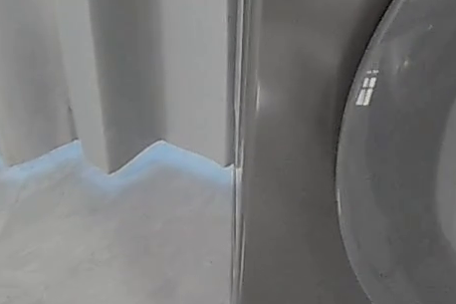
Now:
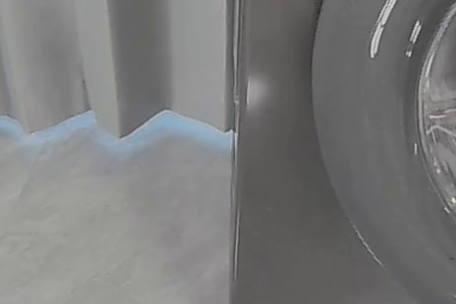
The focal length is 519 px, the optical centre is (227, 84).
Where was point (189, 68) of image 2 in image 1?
[184, 96]
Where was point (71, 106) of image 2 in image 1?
[55, 136]
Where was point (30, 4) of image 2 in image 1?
[8, 26]
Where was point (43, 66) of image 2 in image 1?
[24, 93]
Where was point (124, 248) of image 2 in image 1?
out of view
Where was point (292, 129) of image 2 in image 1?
[306, 216]
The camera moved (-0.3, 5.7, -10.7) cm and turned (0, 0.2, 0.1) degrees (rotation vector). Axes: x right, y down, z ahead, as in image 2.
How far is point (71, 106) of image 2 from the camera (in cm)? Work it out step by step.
In image 1: (55, 136)
Lens distortion: too large to triangulate
Depth ≈ 113.3 cm
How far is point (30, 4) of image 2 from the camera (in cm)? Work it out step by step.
In image 1: (8, 26)
Lens distortion: too large to triangulate
Depth ≈ 98.3 cm
